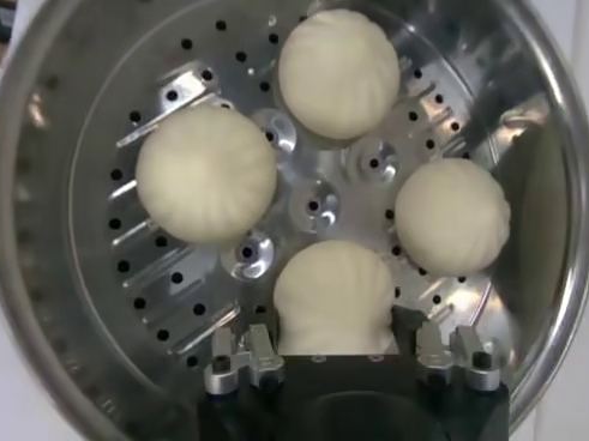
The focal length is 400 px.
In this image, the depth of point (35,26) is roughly 170 mm.
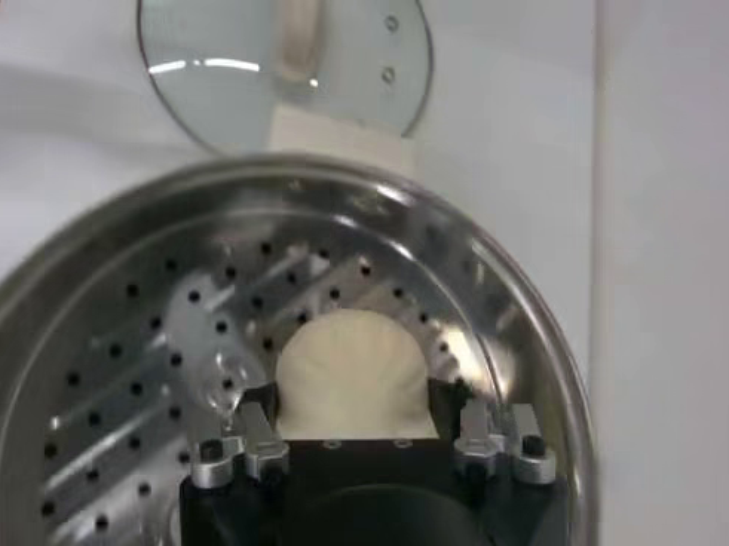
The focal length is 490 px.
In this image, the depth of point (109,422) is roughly 246 mm.
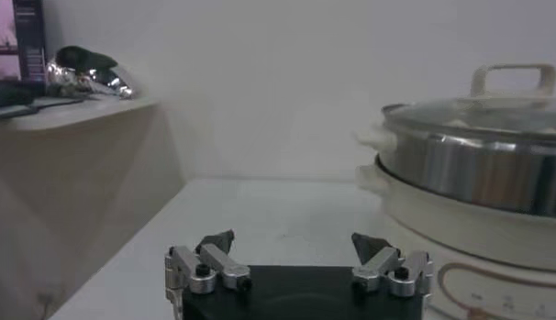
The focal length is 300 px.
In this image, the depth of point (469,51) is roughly 647 mm.
